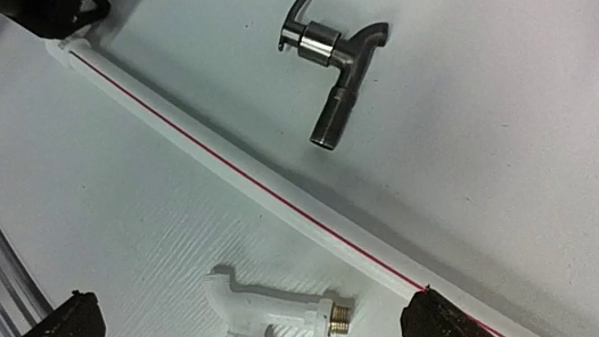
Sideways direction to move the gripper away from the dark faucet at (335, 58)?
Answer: Left
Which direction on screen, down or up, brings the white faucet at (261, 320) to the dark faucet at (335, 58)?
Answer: Up
